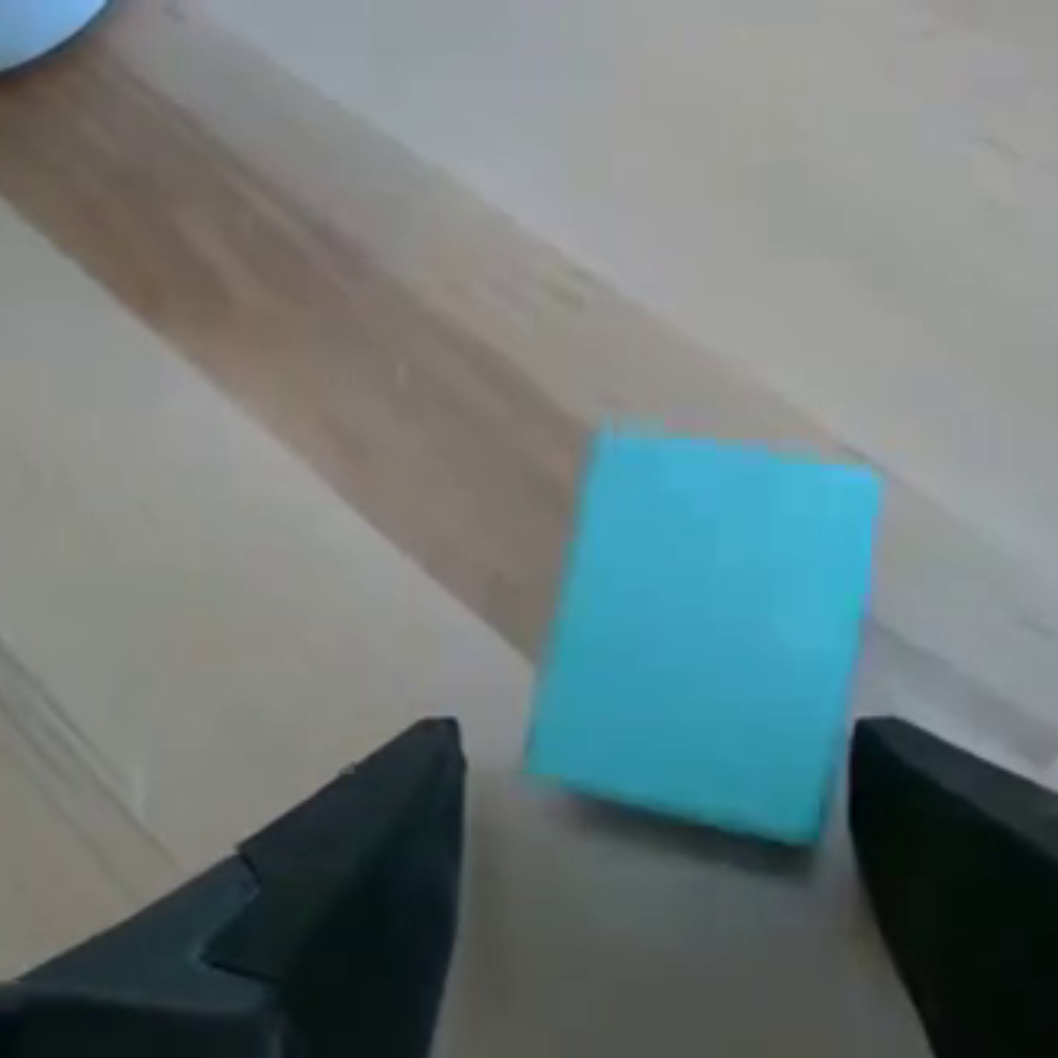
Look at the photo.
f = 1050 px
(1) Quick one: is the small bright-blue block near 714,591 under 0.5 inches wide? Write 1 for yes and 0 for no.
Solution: 0
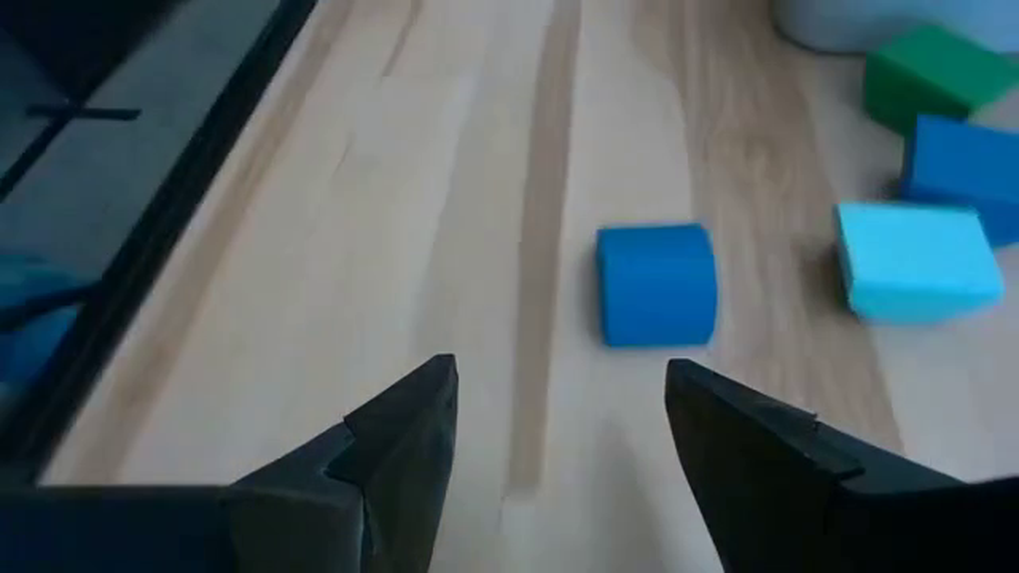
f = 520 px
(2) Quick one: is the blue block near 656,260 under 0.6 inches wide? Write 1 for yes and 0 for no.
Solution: 0
